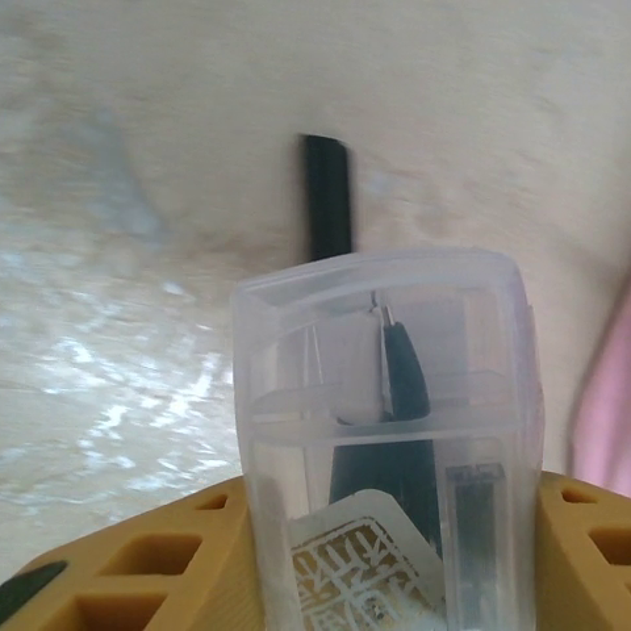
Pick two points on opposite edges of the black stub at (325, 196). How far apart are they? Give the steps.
Physical size: about 1.3 cm
Endpoints: (304, 198), (351, 194)
Size in pixels = sqrt((351 - 304)^2 + (198 - 194)^2) = 47 px
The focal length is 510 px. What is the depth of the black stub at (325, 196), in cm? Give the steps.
Distance from the camera = focal length * physical size / size in pixels = 510 * 1.3 / 47 = 14.1 cm
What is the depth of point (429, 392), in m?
0.07
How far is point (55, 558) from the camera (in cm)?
6.6
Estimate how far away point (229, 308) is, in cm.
14.5
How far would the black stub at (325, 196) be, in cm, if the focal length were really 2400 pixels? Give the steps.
Distance from the camera = focal length * physical size / size in pixels = 2400 * 1.3 / 47 = 66.4 cm
